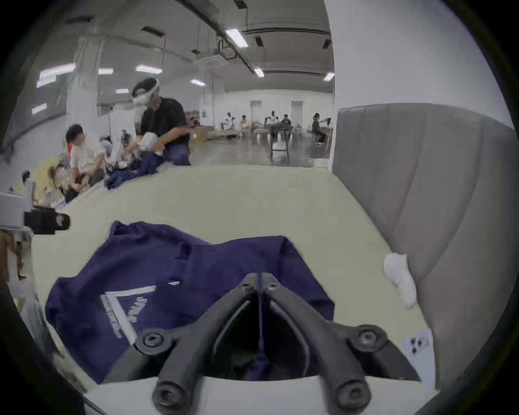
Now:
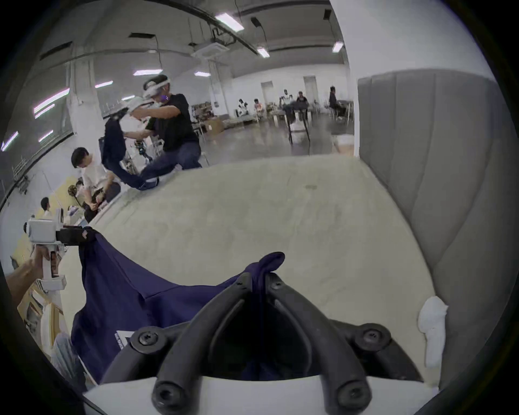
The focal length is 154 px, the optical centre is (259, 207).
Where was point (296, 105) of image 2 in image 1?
[280, 126]
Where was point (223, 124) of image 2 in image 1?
[207, 134]
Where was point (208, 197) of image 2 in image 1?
[201, 188]
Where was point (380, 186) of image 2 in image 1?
[347, 192]
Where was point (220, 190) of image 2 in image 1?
[212, 184]
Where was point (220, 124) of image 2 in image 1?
[204, 134]
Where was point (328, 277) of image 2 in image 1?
[306, 243]
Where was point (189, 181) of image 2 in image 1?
[178, 176]
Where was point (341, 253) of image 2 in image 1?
[315, 229]
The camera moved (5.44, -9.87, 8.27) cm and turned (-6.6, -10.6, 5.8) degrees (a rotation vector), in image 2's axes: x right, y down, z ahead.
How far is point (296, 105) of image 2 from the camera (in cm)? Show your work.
Same point in image 1: (280, 126)
Lens distortion: too large to triangulate
Depth by eye ~ 223.7 cm
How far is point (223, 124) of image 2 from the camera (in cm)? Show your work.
Same point in image 1: (207, 134)
Lens distortion: too large to triangulate
Depth by eye ~ 716.3 cm
